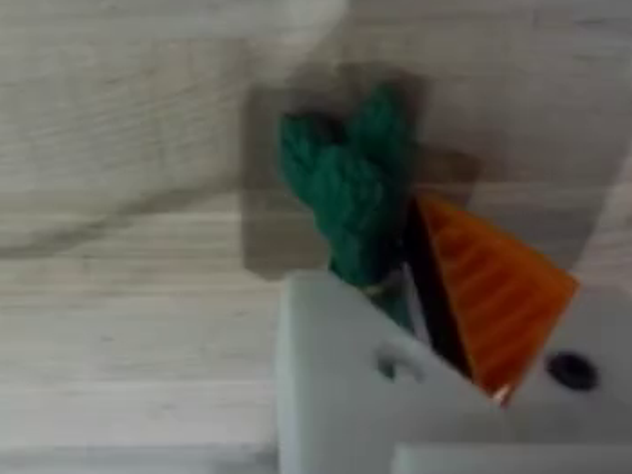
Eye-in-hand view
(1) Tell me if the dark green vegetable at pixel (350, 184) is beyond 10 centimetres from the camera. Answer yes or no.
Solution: yes
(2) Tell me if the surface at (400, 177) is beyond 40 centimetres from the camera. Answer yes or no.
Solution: no
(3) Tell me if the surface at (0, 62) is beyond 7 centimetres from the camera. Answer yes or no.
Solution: yes
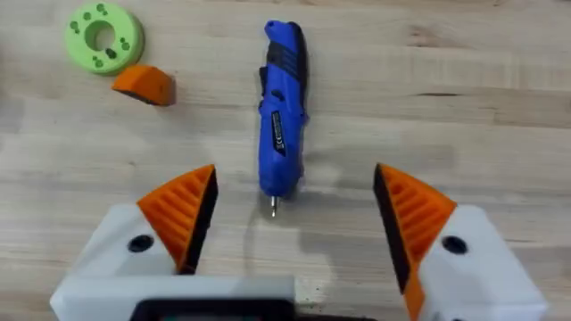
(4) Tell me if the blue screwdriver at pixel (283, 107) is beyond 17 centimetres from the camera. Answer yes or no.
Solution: yes
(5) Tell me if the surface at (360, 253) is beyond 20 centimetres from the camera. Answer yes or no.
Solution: yes
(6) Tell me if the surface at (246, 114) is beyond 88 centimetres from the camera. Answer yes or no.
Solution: no
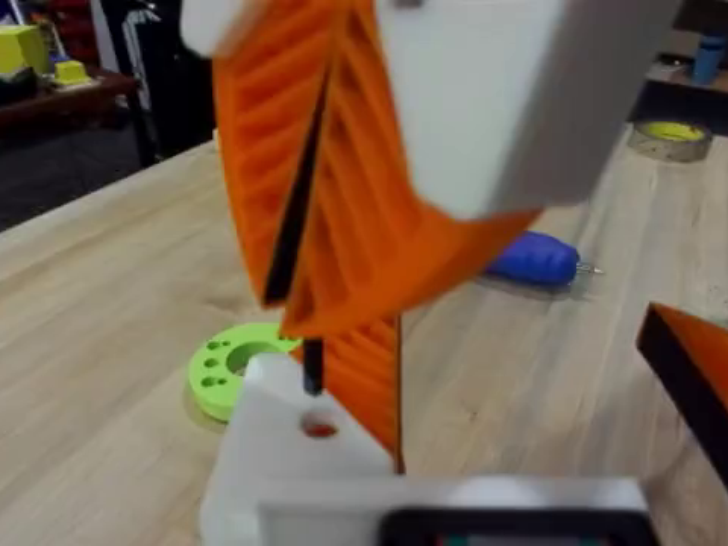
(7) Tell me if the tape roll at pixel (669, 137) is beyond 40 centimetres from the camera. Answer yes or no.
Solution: yes
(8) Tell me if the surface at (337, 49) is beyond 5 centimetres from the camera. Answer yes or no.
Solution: yes
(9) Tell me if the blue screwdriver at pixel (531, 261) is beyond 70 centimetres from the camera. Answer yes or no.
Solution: no
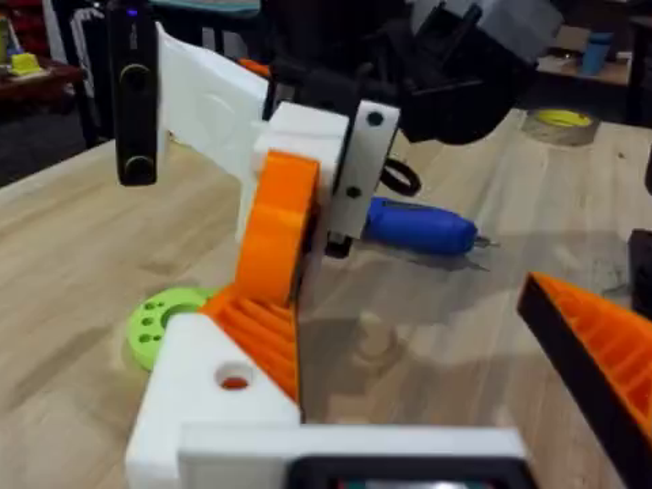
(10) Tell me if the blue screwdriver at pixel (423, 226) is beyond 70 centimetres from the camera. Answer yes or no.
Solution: no
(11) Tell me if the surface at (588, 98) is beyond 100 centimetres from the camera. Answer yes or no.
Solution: yes
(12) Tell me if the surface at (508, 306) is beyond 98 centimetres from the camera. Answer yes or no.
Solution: no
